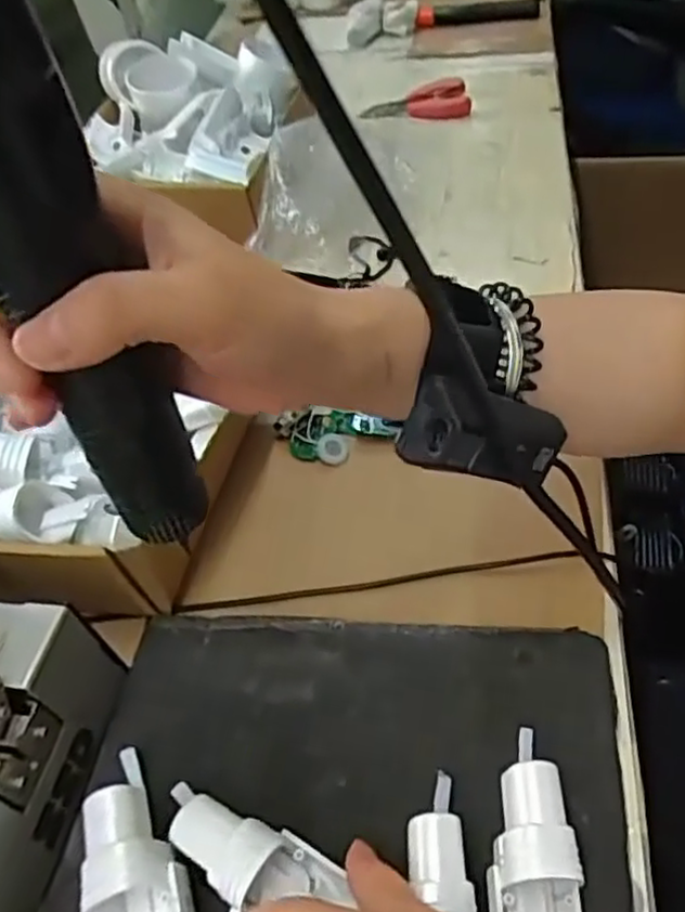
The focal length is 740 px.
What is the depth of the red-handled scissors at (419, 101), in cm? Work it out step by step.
Edge pixels: (361, 112), (471, 111)
Real size parallel to the image plane ≈ 11.6 cm
Size in pixels = √((471 - 361)² + (112 - 111)²) = 110 px
Depth = focal length · real size / size in pixels = 740 · 11.6 / 110 = 78.0 cm
